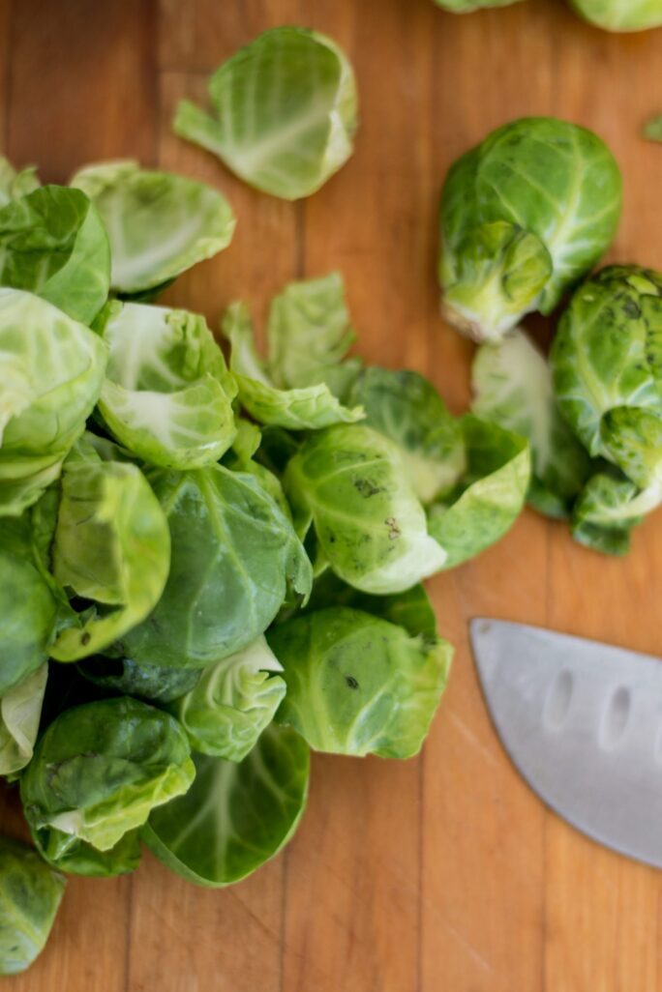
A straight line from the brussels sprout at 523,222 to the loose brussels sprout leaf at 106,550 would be 0.11m long.
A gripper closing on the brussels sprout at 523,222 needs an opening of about 0.03m.
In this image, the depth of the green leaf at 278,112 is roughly 0.34m.
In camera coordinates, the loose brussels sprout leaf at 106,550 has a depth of 0.28m.
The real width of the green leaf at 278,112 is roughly 0.03m.
